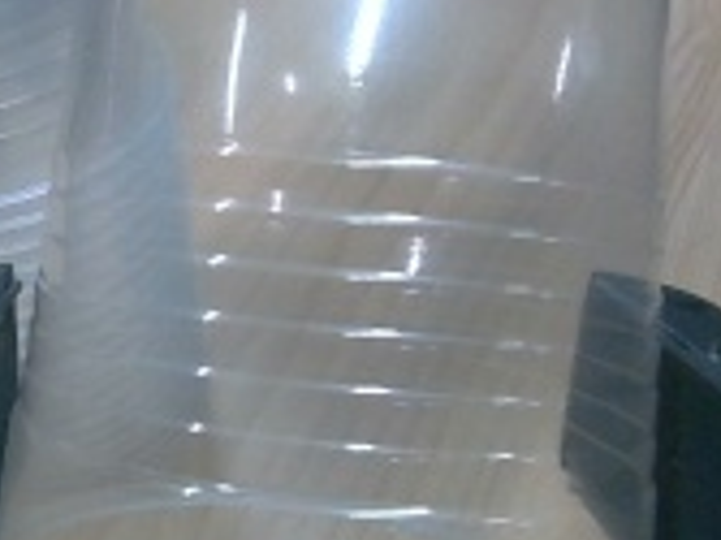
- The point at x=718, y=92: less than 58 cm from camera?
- Yes.
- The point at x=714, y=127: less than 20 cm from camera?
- No.
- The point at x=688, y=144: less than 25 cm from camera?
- No.
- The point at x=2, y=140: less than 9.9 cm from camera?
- No.
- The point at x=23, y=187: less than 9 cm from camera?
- No.
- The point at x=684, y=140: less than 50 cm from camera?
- Yes.
